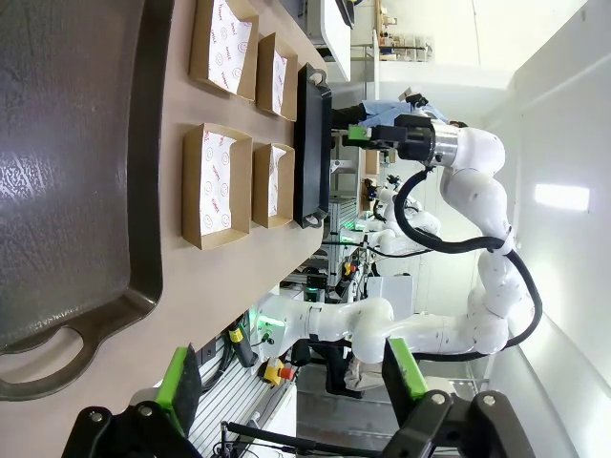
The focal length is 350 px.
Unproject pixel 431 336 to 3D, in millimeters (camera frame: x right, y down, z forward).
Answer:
(341, 258, 821)

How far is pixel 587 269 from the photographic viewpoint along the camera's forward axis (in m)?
2.004

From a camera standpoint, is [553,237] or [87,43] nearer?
[87,43]

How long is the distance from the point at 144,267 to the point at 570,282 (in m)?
3.130

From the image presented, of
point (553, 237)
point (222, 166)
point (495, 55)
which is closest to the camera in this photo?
point (222, 166)

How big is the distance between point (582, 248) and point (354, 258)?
1.974 metres

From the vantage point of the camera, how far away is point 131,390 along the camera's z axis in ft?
1.000

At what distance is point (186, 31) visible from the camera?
357mm

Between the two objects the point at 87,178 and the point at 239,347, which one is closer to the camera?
the point at 87,178

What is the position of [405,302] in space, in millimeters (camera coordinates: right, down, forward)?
(864, 545, 2694)

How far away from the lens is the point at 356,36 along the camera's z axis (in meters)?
3.927

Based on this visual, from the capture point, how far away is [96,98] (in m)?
0.242

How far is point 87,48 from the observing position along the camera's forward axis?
0.219 metres

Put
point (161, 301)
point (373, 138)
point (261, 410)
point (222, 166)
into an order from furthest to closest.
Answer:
point (261, 410) > point (373, 138) > point (222, 166) > point (161, 301)

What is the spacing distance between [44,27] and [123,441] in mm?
273

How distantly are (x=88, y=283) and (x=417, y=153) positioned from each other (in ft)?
1.929

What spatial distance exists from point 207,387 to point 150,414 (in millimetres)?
741

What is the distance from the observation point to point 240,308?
0.574m

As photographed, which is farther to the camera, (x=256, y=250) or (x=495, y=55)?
(x=495, y=55)

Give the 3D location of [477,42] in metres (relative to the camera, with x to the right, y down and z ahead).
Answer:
(2.311, -2.503, 3.572)

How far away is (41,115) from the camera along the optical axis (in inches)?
7.53

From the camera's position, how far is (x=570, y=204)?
2335 mm

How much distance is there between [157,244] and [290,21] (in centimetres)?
63.7
